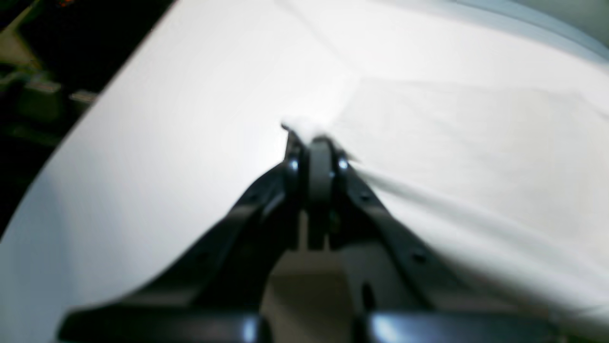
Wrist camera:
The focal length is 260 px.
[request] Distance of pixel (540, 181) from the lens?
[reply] 32 cm
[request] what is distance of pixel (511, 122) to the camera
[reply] 37 cm
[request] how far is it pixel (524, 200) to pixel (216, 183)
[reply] 37 cm
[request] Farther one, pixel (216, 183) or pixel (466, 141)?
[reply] pixel (466, 141)
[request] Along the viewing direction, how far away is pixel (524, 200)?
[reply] 31 cm
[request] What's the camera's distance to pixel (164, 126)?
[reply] 33 cm
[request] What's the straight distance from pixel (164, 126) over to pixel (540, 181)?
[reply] 48 cm
